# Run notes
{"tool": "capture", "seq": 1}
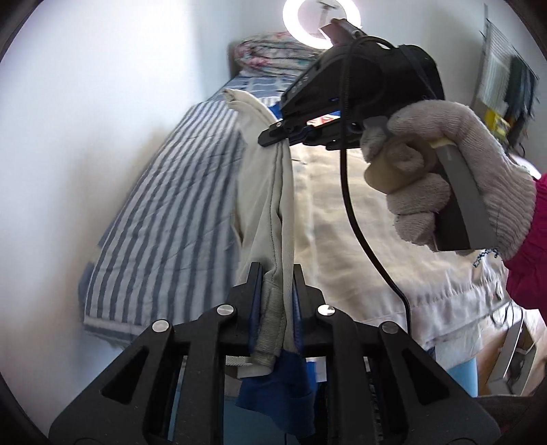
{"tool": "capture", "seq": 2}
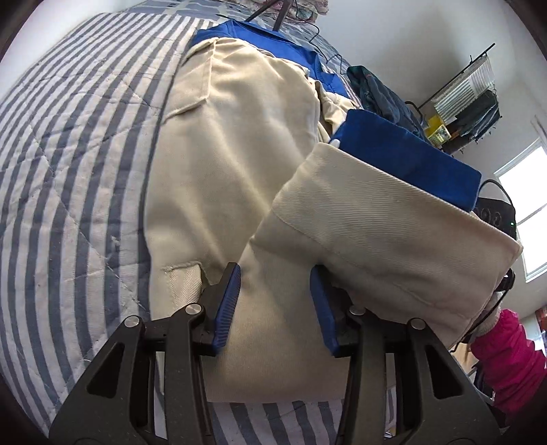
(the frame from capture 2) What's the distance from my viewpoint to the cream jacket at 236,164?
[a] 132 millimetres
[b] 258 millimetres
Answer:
a
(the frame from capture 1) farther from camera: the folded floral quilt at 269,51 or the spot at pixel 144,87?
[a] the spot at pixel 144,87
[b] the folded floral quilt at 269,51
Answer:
b
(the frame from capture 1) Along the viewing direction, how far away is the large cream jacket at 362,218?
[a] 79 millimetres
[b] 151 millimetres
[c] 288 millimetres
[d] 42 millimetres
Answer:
c
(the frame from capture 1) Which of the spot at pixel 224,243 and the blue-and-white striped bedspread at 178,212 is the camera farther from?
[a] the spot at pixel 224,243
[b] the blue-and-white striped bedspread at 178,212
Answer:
b
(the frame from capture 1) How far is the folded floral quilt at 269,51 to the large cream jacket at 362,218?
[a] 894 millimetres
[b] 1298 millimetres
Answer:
b
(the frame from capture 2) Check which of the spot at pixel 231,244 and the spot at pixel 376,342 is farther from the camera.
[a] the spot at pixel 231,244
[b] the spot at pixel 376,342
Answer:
a
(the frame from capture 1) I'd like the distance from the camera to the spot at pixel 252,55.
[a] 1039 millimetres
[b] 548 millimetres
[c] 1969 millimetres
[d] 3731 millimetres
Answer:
a
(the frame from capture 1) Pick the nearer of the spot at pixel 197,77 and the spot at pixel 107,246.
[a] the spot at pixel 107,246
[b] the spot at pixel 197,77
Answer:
a
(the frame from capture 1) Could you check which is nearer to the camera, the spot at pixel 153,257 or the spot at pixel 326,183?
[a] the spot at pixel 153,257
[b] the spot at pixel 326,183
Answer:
a
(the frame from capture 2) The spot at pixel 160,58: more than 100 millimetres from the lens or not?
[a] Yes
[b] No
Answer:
a
